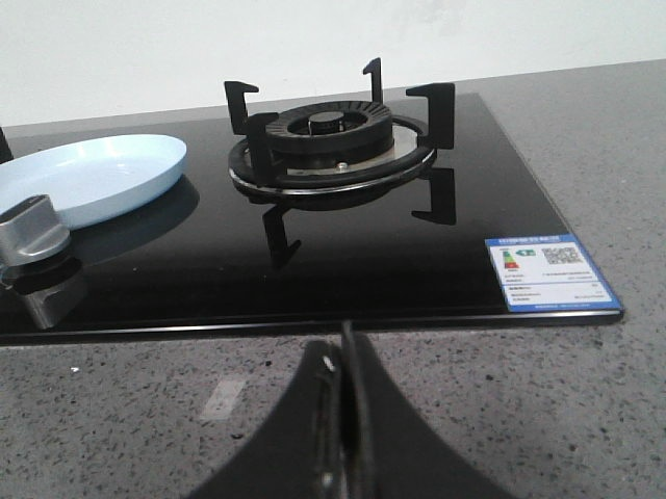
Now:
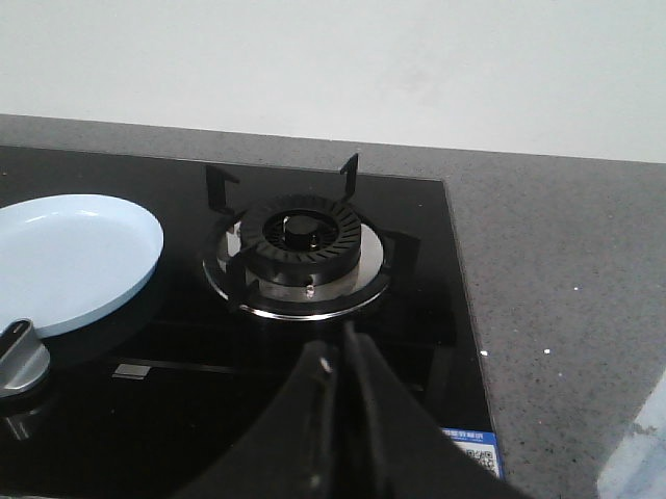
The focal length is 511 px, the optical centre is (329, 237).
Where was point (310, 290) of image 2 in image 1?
[342, 166]
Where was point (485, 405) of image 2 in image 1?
[557, 219]
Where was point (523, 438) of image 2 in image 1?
[611, 242]
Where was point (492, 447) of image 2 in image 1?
[574, 244]
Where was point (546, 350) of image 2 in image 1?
[623, 181]
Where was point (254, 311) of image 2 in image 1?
[285, 191]
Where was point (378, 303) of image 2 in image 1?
[419, 170]
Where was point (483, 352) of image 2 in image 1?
[547, 192]
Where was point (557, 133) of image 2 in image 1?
[593, 41]
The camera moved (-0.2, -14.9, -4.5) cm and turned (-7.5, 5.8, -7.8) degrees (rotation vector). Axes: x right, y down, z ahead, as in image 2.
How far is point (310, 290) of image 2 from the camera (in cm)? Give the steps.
Same point in image 1: (342, 166)
Lens distortion: small
With the camera's turn undone = (342, 166) rotated by (7.5, -5.8, 7.8) degrees = (304, 95)
Disparity in y = 95 - 290 = -195 px
Pixels from centre = 95 - 237 = -142 px
Depth = (focal length * move down - pixels from centre * move ahead) / disparity = (511 * (-14.9) - (-142) * (-4.5)) / (-195) = (-7613.9 - 639) / (-195) = -8252.9 / (-195) = 42.3 cm
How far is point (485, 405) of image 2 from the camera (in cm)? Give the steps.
Same point in image 1: (557, 219)
Lens distortion: small
With the camera's turn undone = (557, 219) rotated by (7.5, -5.8, 7.8) degrees = (504, 180)
Disparity in y = 180 - 405 = -225 px
Pixels from centre = 180 - 237 = -57 px
Depth = (focal length * move down - pixels from centre * move ahead) / disparity = (511 * (-14.9) - (-57) * (-4.5)) / (-225) = (-7613.9 - 256.5) / (-225) = -7870.4 / (-225) = 35.0 cm
